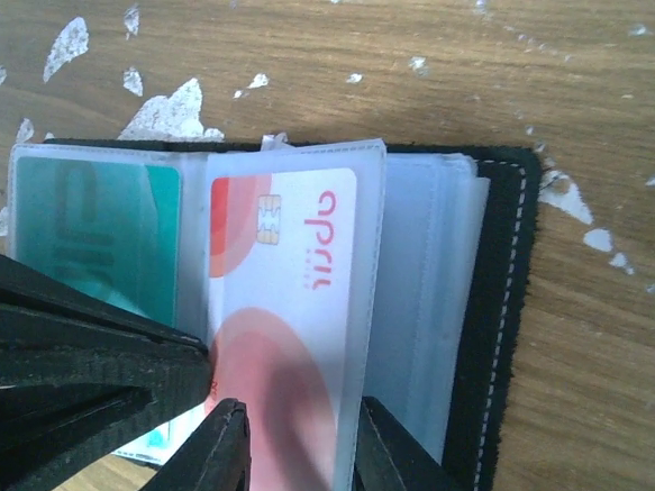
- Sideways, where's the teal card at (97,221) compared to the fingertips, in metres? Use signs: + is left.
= 0.060
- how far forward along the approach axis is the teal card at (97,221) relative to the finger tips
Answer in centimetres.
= 5.2
